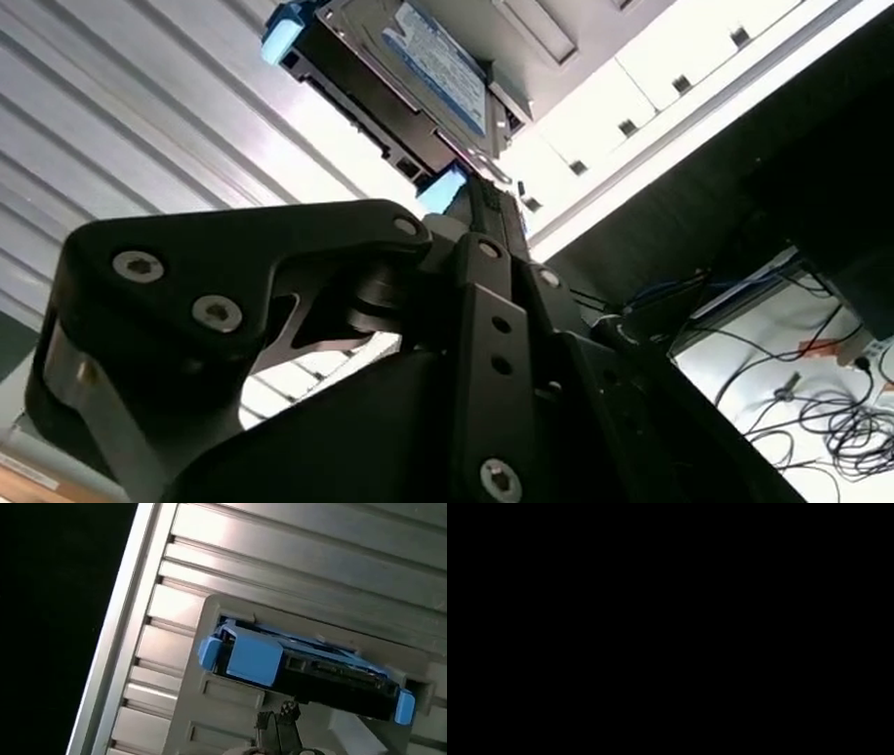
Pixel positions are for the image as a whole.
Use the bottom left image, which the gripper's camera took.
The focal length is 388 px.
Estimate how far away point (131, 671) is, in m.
0.359
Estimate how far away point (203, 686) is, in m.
0.340
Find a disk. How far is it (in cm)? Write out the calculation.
Pixel: (309, 663)
Opposite edges: (204, 641), (414, 702)
Apparent size = sqrt((414 - 204)**2 + (702 - 641)**2) = 219 px
Real size ~ 11.4 cm
Distance from the camera = focal length * real size / apparent size = 388 * 11.4 / 219 = 20.2 cm
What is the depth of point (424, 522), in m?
0.367
